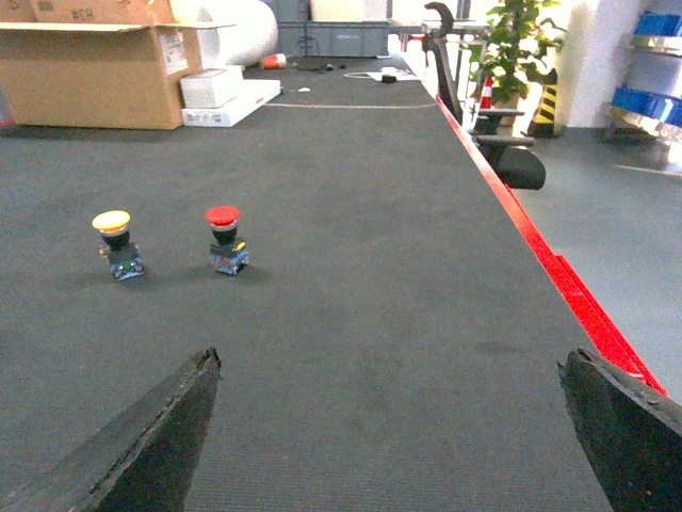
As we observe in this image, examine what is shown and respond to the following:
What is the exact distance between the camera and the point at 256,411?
1.170ft

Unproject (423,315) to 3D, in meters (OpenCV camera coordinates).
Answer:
(0.082, 0.054, 0.470)

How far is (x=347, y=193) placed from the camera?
30.83 inches

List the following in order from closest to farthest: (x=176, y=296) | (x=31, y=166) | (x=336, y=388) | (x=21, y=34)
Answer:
(x=336, y=388) → (x=176, y=296) → (x=31, y=166) → (x=21, y=34)

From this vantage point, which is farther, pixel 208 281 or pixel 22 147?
pixel 22 147

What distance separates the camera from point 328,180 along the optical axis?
838mm

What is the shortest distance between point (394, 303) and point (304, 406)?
0.173 m

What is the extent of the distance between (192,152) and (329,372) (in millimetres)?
771

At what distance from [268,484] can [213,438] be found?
6.1 centimetres

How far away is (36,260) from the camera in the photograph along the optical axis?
0.562m

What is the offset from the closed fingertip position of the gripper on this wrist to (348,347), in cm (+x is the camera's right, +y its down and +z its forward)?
(-0.8, 5.8, 32.3)

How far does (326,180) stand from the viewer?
2.747 ft

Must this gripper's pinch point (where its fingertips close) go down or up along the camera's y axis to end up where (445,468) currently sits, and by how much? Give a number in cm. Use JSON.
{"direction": "down", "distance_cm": 12.7}

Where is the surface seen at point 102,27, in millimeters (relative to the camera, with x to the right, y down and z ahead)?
(-566, -551, 983)

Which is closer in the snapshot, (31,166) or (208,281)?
(208,281)

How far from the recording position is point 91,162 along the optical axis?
36.14 inches

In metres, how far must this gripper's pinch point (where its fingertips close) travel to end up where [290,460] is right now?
0.256

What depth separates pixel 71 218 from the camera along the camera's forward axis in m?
0.680

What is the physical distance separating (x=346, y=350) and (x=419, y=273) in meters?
0.172

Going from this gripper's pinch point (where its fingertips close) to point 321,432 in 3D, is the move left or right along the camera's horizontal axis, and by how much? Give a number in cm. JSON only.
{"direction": "left", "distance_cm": 3.0}

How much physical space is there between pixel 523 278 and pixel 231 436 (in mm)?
389

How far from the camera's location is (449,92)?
186.7 centimetres

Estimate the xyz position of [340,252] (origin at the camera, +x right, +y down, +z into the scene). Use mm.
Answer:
(-11, -18, 590)

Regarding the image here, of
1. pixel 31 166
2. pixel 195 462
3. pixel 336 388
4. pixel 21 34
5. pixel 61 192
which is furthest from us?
pixel 21 34

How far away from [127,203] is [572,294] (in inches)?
27.56

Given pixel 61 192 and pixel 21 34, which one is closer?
pixel 61 192

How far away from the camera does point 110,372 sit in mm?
392
